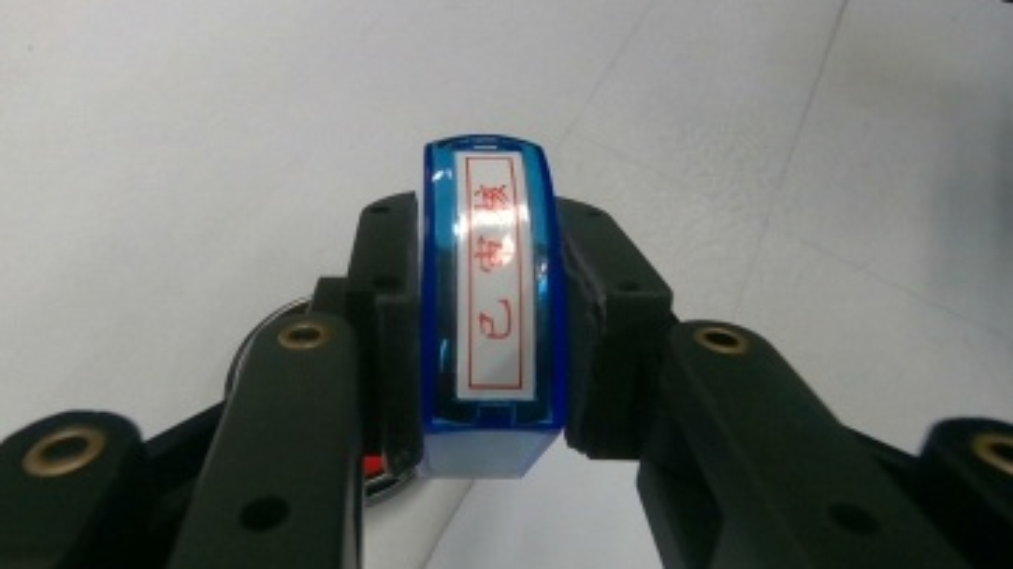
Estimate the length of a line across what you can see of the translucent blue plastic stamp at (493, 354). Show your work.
Real size ≈ 6.2 cm
Edge pixels: (493, 135), (493, 475)
Size in the image = 475 - 135 = 340 px
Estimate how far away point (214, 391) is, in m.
0.194
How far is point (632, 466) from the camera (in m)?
0.194
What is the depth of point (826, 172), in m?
0.272
